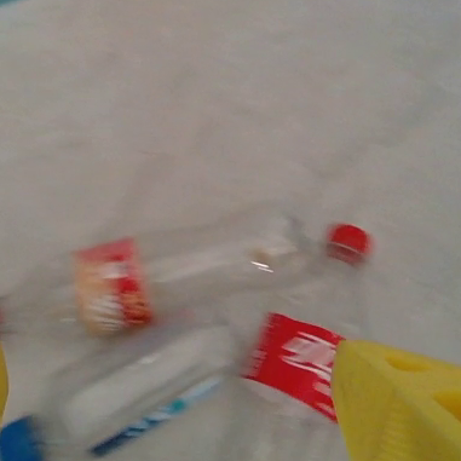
To touch the blue-capped bottle at <111, 397>, the robot must shift its gripper 32 millimeters left, 162 millimeters down and 129 millimeters forward.
Measured along the approach axis, the fingertips are short of the red-orange label by 176 millimeters.
Centering the tool tip on the red-labelled bottle at <299, 361> calls for a sideways translation of 78 millimeters right.
